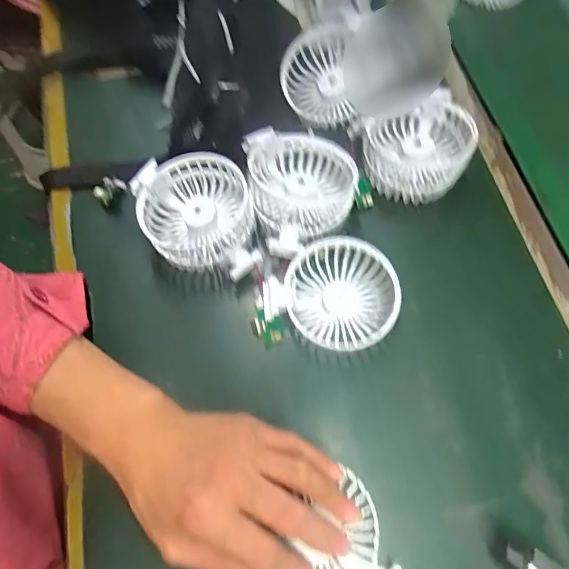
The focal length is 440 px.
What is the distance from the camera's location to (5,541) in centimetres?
26.3

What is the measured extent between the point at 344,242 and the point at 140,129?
0.240 meters

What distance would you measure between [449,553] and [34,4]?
3.046 ft

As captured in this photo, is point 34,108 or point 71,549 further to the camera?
point 34,108

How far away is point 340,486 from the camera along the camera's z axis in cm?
29.0

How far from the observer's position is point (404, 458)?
335 millimetres

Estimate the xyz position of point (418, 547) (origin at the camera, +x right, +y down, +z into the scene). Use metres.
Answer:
(0.096, 0.187, 0.315)

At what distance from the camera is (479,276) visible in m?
0.371

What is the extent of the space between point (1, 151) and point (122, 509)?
119.1 centimetres

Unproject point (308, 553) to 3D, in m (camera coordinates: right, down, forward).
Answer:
(0.015, 0.164, 0.270)

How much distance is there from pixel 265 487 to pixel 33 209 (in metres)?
1.292

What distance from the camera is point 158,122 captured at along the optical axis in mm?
432

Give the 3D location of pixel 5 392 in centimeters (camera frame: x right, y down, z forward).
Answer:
(-18.2, 7.0, 29.1)

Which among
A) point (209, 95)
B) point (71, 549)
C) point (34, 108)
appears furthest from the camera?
point (34, 108)

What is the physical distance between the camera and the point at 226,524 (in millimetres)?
249

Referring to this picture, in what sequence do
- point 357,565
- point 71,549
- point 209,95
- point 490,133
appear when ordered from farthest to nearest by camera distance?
point 490,133
point 209,95
point 71,549
point 357,565

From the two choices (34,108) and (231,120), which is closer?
(231,120)

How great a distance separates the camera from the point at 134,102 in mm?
455

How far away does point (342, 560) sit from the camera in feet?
0.903

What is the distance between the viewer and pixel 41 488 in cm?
31.4

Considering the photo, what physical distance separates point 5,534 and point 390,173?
14.47 inches

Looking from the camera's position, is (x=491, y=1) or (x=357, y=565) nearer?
(x=357, y=565)
